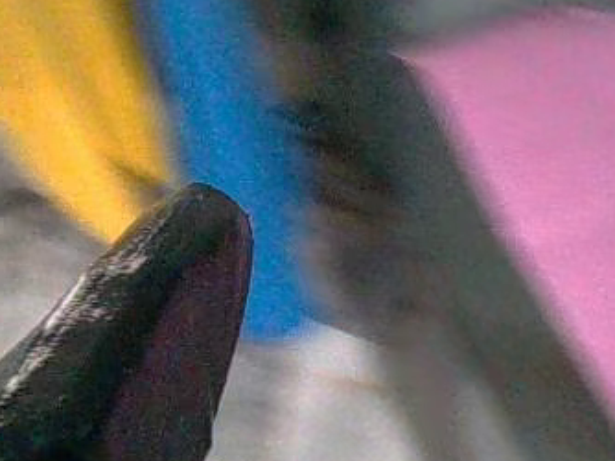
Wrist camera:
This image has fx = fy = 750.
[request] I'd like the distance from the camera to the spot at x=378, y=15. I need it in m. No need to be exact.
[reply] About 0.75 metres
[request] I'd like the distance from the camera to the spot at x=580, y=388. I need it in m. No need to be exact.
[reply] About 0.48 metres
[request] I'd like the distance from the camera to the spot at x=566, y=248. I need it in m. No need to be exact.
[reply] About 0.50 metres
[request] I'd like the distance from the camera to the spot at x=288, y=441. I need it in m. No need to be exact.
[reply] About 0.87 metres
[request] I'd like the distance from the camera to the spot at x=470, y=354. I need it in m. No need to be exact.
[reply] About 0.79 metres
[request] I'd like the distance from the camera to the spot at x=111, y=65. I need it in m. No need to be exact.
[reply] About 0.75 metres
